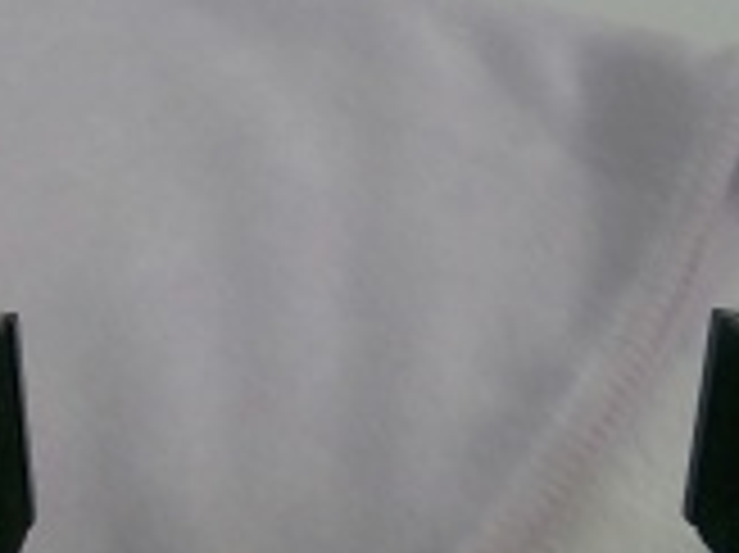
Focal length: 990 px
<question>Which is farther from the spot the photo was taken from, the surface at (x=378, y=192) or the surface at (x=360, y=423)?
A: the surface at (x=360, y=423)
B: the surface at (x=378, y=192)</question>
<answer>B</answer>
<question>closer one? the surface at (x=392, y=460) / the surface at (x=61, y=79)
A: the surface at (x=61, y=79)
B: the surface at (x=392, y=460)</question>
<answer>B</answer>
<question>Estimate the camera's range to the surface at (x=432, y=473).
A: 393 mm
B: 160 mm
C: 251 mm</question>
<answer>B</answer>
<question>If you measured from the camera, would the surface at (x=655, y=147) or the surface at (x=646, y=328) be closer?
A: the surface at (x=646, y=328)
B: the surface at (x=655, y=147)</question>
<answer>A</answer>
